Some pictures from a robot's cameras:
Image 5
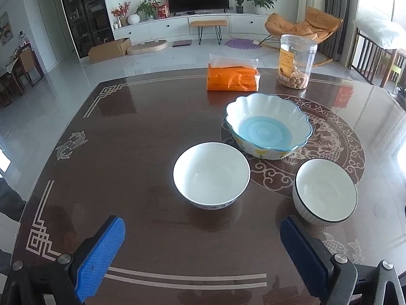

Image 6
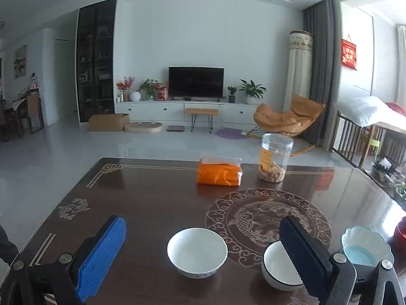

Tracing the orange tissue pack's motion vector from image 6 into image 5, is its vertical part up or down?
up
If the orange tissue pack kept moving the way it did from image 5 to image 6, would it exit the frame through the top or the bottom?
the bottom
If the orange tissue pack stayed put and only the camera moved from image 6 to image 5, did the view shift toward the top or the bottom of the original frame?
the bottom
